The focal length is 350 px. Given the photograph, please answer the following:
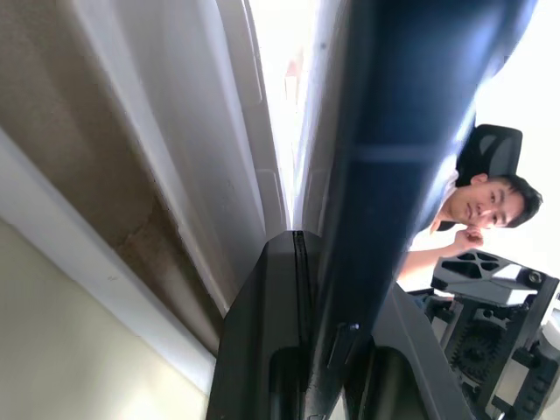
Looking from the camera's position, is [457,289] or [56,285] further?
[457,289]

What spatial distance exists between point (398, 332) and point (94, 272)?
6.2 centimetres

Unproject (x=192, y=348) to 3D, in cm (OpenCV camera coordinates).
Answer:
(-2.3, 3.6, 9.0)

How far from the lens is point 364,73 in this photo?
40 mm

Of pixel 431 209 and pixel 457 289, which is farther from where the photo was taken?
pixel 457 289

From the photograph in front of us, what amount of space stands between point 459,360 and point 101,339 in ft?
0.48

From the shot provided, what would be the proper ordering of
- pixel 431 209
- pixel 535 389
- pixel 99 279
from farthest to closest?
pixel 535 389 > pixel 99 279 > pixel 431 209

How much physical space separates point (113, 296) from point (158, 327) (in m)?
0.01

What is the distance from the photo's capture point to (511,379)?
0.14m

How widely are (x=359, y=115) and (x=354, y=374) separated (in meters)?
0.05

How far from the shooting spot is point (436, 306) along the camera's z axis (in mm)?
155

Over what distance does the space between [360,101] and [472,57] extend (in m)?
0.01

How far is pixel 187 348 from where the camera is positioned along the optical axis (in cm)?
8.9

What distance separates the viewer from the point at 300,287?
66mm

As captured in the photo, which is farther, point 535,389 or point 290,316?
point 535,389

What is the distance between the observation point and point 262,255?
0.07 meters

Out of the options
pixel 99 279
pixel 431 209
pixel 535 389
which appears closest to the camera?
pixel 431 209

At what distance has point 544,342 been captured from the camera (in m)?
0.14

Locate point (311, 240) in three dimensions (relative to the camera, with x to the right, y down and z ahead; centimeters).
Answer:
(0.7, 0.6, 7.8)

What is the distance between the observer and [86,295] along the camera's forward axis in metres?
0.07

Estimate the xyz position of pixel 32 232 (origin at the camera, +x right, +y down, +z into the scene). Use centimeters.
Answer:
(-4.7, 0.4, 6.5)

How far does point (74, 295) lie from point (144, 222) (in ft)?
0.07

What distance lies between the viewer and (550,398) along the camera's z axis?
13.4cm
